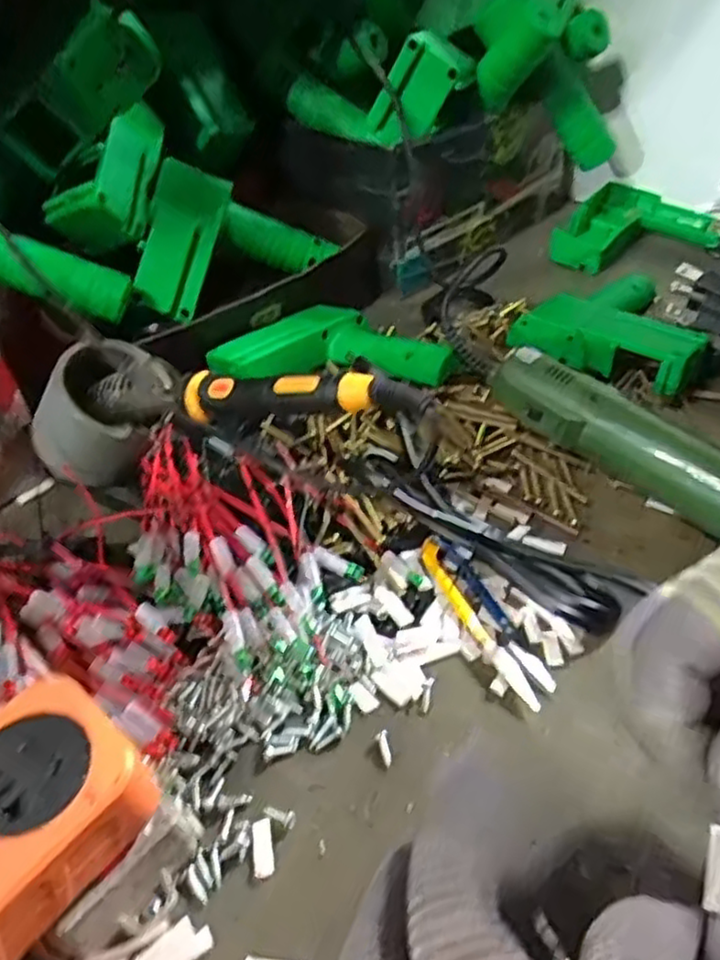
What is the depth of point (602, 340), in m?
0.455
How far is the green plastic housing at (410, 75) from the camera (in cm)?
52.5
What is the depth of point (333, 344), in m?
0.471
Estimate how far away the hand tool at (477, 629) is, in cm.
34.2
